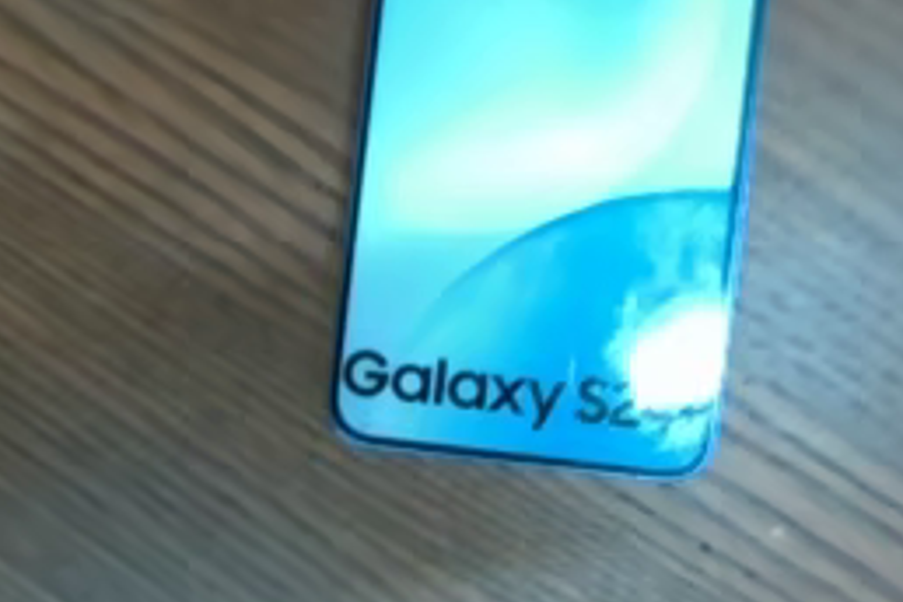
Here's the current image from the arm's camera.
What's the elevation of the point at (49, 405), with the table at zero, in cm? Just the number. 0.0
